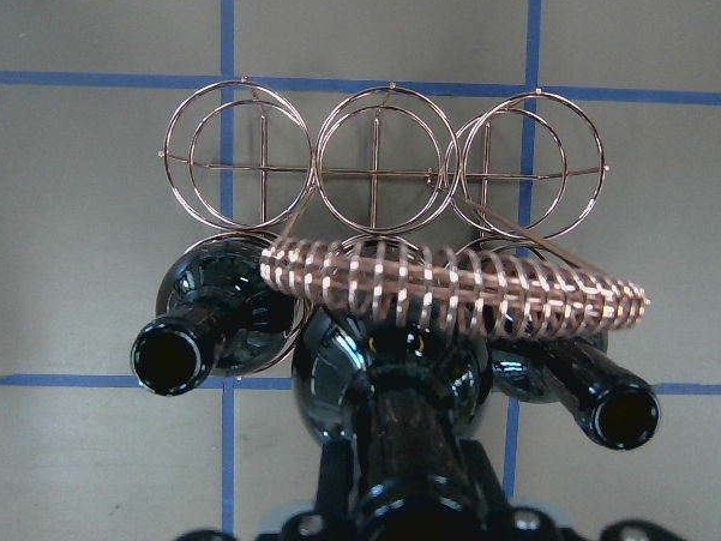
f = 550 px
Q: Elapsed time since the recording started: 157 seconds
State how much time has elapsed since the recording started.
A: 157 seconds have elapsed since the recording started.
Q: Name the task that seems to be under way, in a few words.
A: Moving a bottle in or out of a rack
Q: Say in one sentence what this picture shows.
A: The picture shows a top-down view of a copper-colored wire bottle rack holding three dark bottles, with a gripper at the middle one.
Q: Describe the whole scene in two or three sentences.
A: A copper-colored wire rack with six round slots and a coil-wrapped handle stands on a pale surface marked with a grid of blue lines. Three dark glass bottles sit in the near row of slots, while the far row is empty. A dark gripper reaches in from the bottom edge, around the neck of the middle bottle.
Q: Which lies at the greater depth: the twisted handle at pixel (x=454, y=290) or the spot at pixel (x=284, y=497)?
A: The spot at pixel (x=284, y=497)
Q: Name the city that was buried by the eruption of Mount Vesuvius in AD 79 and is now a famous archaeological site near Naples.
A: The city was Pompeii.
